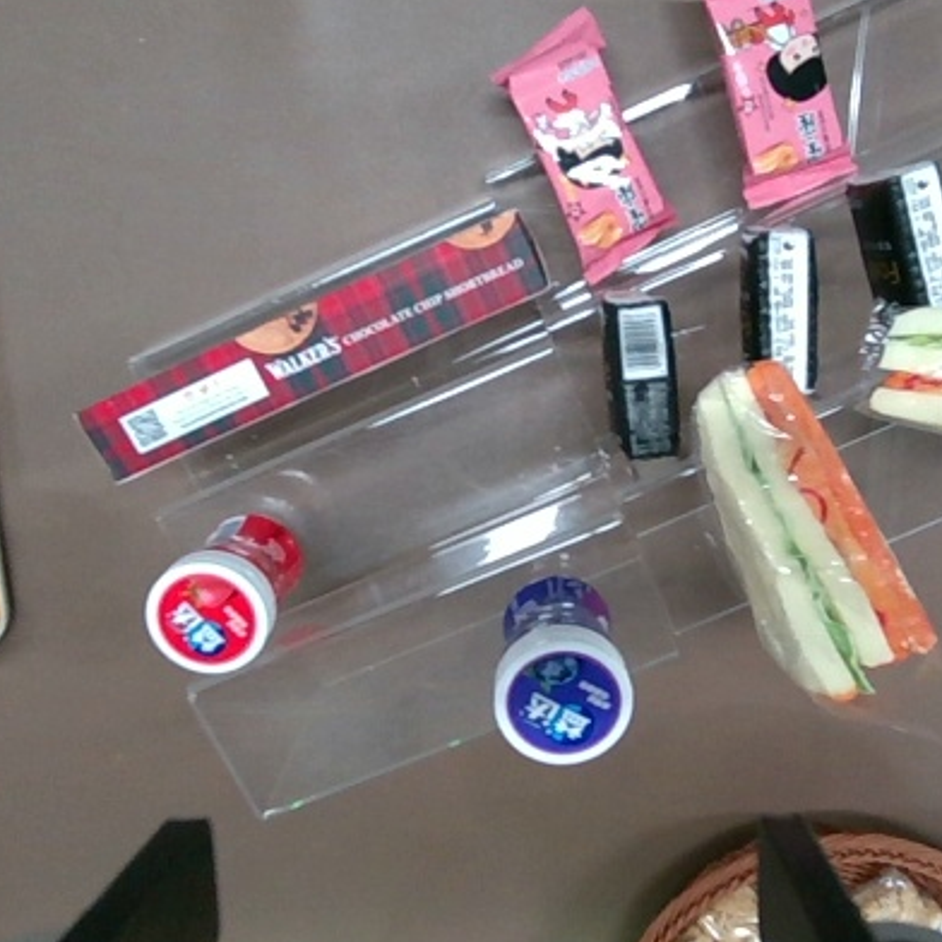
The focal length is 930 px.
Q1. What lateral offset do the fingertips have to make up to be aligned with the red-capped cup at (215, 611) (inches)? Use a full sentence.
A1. Seen from the wrist camera, the red-capped cup at (215, 611) is offset from the fingertips by 6 inches left.

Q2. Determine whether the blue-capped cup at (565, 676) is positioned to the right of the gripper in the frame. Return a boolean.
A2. True

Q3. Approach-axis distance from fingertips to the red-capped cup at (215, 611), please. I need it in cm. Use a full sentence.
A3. Measured along the approach axis, the fingertips are short of the red-capped cup at (215, 611) by 26 centimeters.

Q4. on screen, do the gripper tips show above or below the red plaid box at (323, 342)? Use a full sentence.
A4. In the frame, the gripper tips are below the red plaid box at (323, 342).

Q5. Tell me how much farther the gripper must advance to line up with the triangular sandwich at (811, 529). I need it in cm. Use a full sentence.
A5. Depth-wise, along the approach, the triangular sandwich at (811, 529) lies in front of the fingers by 22 centimeters.

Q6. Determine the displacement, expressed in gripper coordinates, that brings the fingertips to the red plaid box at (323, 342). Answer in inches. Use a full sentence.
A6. The hand-frame displacement from the fingertips to the red plaid box at (323, 342) is 4 inches left, 4 inches up and 12 inches forward.

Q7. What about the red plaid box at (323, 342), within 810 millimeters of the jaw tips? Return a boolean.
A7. True

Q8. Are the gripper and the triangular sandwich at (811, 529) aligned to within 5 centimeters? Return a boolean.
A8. False

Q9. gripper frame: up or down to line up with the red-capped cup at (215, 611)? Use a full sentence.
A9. In the end effector's frame, the vertical direction toward the red-capped cup at (215, 611) is down.

